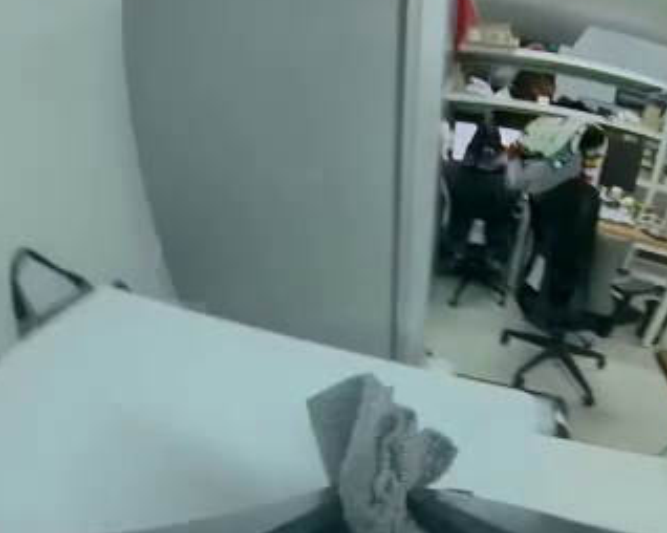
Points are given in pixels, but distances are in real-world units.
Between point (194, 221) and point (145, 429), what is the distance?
0.520 meters

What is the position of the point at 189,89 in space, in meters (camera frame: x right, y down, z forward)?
(-0.254, -0.313, 0.530)

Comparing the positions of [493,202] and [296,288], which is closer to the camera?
[296,288]

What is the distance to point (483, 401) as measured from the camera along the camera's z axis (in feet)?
0.587

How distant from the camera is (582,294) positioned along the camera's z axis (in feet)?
3.562

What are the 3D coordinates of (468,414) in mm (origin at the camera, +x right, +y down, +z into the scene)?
(85, 93, 173)

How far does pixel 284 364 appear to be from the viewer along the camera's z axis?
23.4cm

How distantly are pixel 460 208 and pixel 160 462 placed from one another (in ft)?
6.544

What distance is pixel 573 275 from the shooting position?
1.086m

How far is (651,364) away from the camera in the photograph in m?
1.294

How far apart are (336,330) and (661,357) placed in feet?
2.865

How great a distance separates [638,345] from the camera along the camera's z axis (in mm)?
1432

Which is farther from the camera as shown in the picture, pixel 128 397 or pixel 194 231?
pixel 194 231

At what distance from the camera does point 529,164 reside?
110.2cm

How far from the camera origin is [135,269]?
713 millimetres

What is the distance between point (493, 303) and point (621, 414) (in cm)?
104.4

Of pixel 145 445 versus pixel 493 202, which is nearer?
pixel 145 445
